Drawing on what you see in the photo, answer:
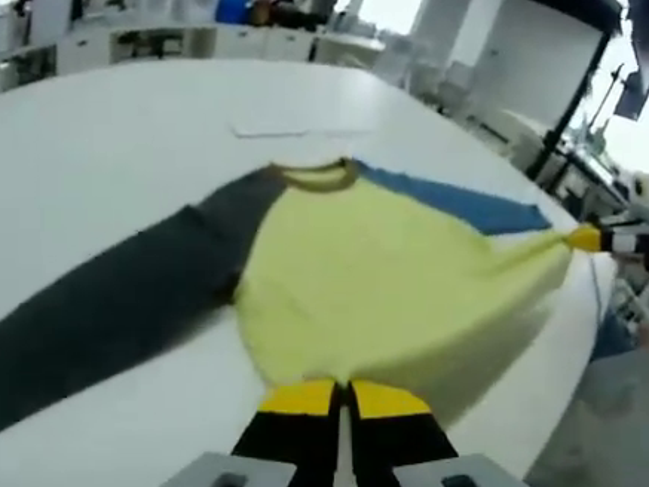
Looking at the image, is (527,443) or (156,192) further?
(156,192)

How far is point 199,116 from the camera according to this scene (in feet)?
1.667

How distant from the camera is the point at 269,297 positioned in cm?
25.8

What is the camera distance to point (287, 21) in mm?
2106

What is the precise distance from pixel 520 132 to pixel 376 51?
1.458 metres

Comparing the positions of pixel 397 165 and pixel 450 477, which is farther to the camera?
pixel 397 165

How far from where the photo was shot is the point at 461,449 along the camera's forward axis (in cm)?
19.6

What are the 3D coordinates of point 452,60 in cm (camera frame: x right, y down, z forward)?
(165.1, -243.8, 340.8)

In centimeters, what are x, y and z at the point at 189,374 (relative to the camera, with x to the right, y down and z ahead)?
(-9.9, 9.4, 19.9)

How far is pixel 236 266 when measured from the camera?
276 mm

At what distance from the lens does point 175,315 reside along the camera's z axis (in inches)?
8.87

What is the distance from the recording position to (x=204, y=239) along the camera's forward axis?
11.56 inches

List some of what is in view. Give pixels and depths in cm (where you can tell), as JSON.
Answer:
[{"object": "blue sleeve", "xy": [462, 201], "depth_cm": 50.4}, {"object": "white table", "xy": [31, 181]}, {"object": "dark grey sleeve", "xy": [106, 315], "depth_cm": 20.6}]

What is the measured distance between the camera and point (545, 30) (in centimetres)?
289.2

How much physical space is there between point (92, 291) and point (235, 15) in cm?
245.1

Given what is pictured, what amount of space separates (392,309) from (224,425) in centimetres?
17.5

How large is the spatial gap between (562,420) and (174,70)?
3.495 ft

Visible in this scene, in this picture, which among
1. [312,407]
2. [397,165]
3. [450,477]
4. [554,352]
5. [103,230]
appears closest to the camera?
[450,477]
